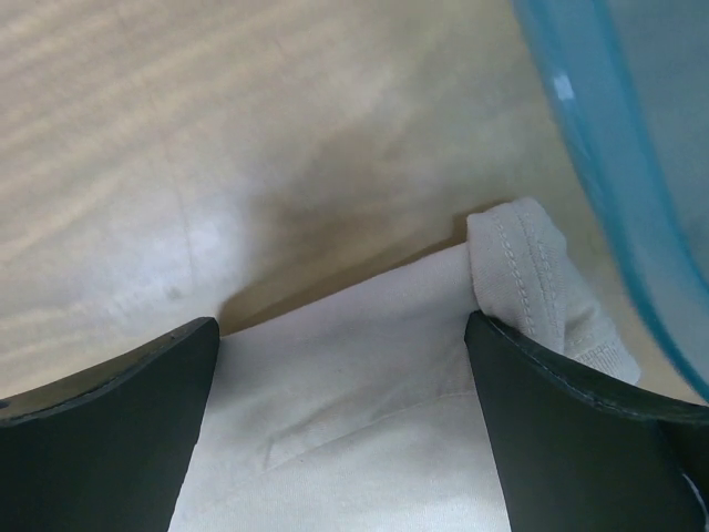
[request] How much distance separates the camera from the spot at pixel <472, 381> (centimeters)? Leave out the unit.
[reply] 15.0
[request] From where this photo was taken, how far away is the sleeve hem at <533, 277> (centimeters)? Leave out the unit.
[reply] 13.2
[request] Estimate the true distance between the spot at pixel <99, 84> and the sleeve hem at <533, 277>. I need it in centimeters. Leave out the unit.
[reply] 15.2
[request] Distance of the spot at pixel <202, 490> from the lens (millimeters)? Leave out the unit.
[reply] 159
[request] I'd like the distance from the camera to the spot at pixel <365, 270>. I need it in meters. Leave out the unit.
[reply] 0.150
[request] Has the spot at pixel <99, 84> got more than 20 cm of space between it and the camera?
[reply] no
